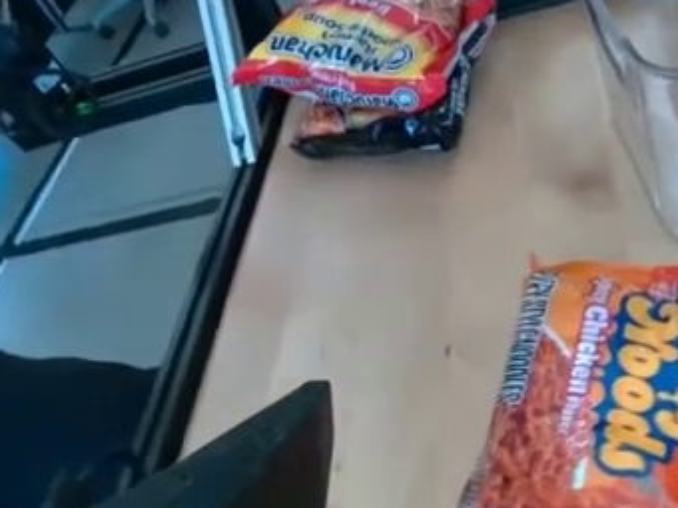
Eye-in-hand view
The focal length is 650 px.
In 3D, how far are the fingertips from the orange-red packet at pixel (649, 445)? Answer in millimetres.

132

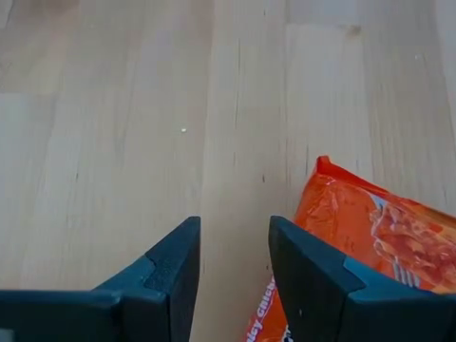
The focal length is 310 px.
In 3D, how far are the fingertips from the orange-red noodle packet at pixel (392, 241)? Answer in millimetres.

74

